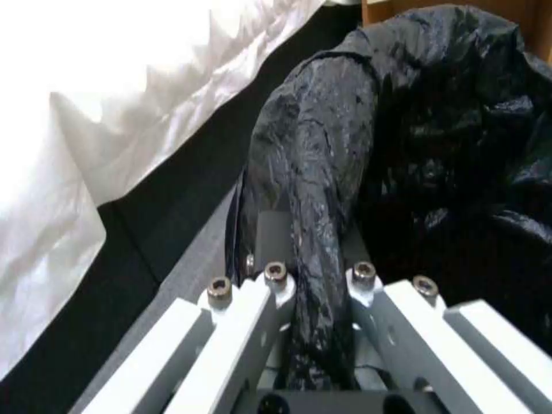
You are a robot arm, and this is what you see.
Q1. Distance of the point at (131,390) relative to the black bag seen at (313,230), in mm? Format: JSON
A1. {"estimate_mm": 62}

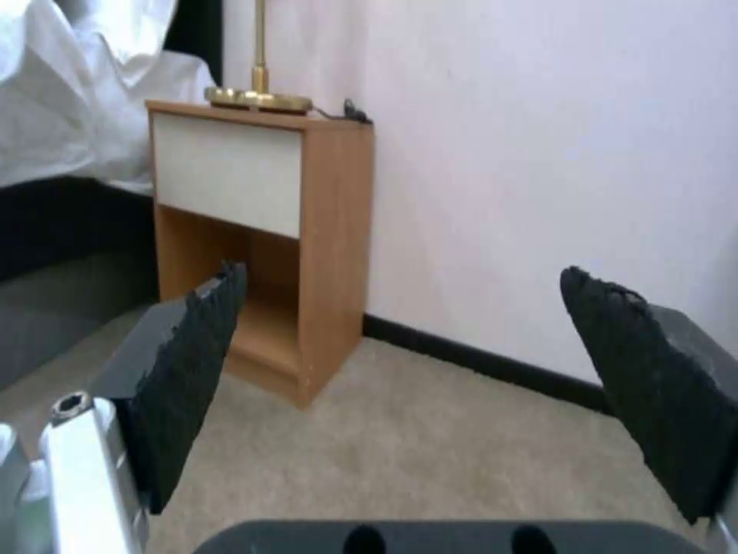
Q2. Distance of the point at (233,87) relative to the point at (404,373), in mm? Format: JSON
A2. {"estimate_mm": 771}

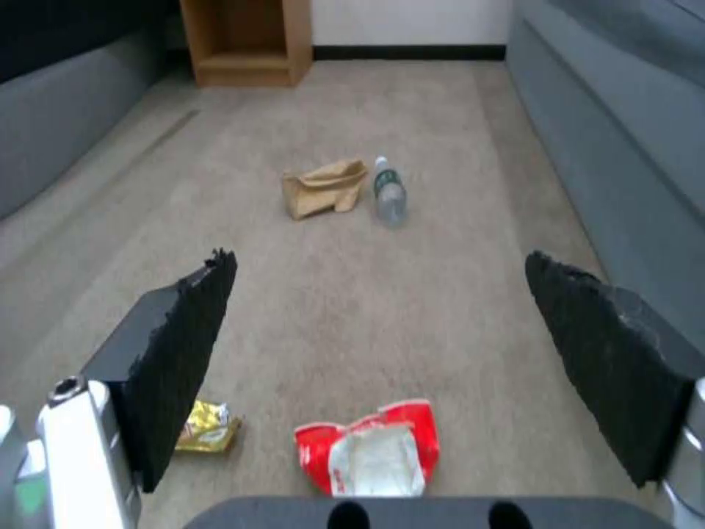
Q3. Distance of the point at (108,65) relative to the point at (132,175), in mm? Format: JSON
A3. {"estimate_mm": 403}

